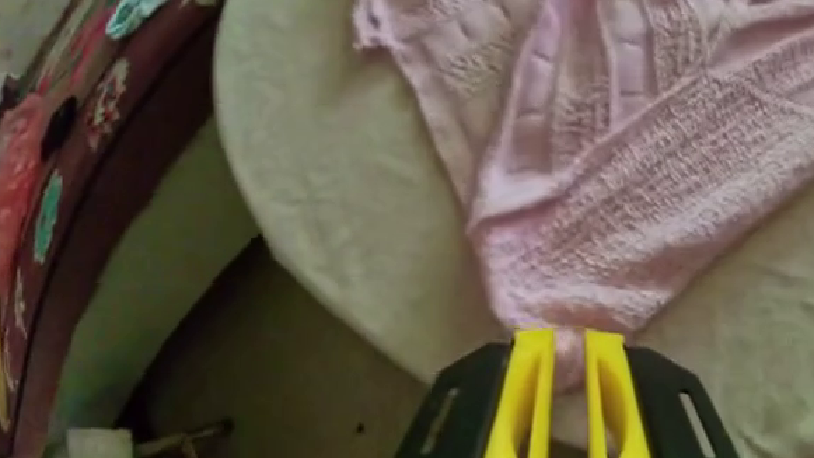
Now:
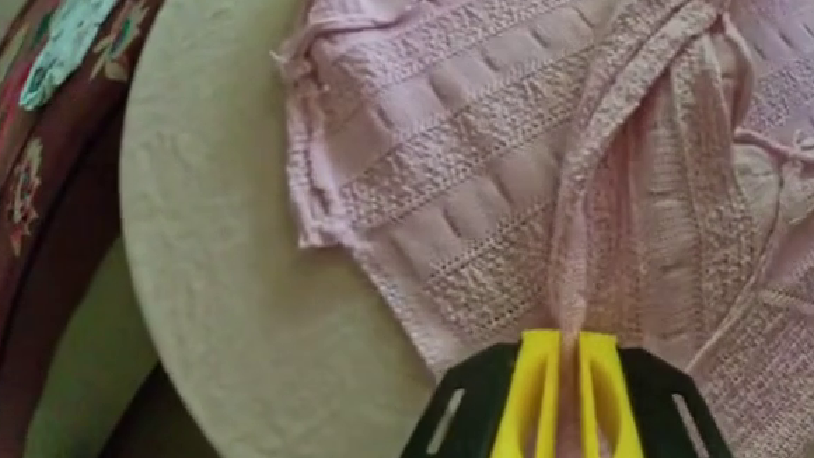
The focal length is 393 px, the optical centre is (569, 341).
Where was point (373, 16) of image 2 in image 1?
out of view
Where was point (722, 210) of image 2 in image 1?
[671, 14]
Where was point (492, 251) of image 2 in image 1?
[490, 44]
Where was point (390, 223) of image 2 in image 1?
[421, 33]
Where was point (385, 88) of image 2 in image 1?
out of view
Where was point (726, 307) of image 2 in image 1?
[676, 77]
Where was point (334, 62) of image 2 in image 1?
out of view
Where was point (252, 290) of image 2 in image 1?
[313, 87]
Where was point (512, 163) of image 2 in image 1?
out of view
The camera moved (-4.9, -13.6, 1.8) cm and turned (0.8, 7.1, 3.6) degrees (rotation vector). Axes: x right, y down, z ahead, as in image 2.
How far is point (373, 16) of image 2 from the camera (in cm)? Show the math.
In image 1: out of view, so can't triangulate
Estimated depth ~ 15.9 cm
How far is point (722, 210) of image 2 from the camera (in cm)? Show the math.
In image 1: (671, 14)
Lens distortion: too large to triangulate
Estimated depth ~ 18.1 cm
